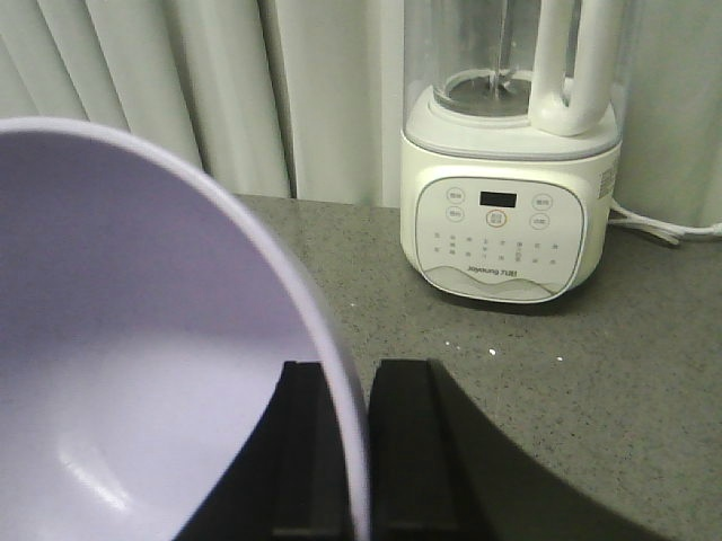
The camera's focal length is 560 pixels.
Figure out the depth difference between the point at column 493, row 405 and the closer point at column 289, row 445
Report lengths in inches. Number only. 15.1
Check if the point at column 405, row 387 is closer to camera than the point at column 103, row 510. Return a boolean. true
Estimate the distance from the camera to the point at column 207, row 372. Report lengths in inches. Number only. 6.3
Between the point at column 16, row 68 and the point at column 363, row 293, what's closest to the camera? point at column 363, row 293
